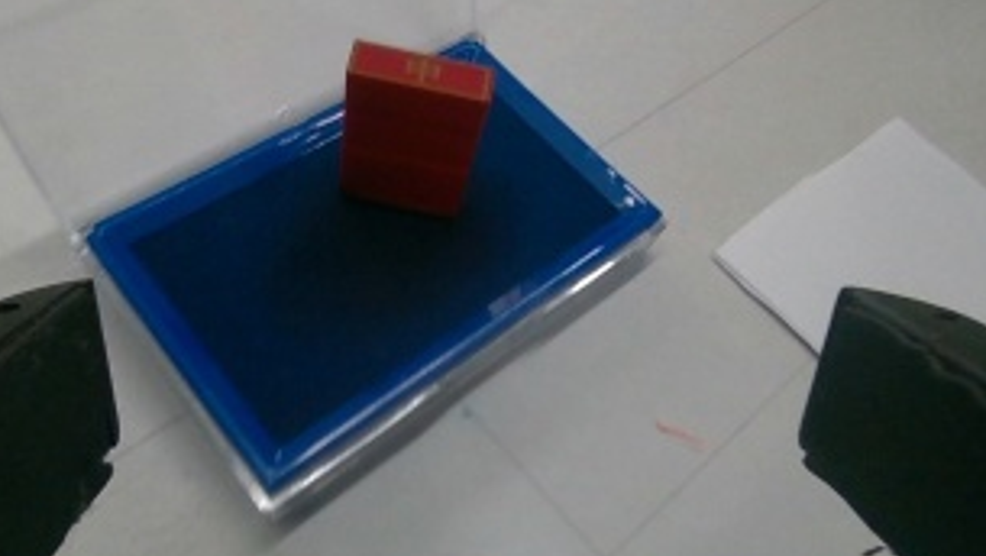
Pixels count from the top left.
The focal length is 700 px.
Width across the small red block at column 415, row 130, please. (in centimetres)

3.2 centimetres

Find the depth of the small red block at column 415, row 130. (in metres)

0.163 metres

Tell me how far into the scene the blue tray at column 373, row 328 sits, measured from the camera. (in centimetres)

17.3 centimetres

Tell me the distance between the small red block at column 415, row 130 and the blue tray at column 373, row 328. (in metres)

0.048 metres

